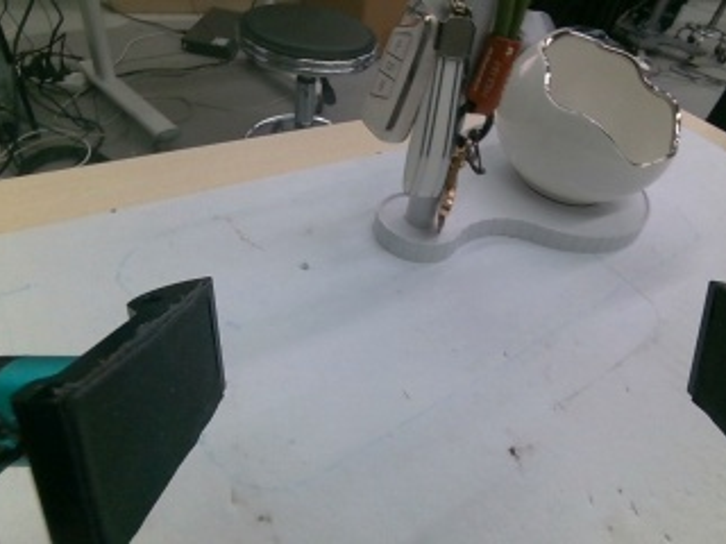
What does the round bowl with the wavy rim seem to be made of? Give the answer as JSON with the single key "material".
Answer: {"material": "ceramic"}
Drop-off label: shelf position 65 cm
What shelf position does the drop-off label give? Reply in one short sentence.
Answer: The label gives a shelf position of 65 cm.
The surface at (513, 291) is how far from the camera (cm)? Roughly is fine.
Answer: Looking through the camera, the surface at (513, 291) is about 31 cm away.
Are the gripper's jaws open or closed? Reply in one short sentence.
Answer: The gripper's jaws are open.
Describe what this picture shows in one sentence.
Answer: Two dark gripper jaws frame a white-covered tabletop holding a stand with a white wavy-rimmed bowl and hanging key fobs, with a round stool and cables on the floor behind.
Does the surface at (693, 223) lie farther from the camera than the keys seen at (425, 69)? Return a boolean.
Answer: true
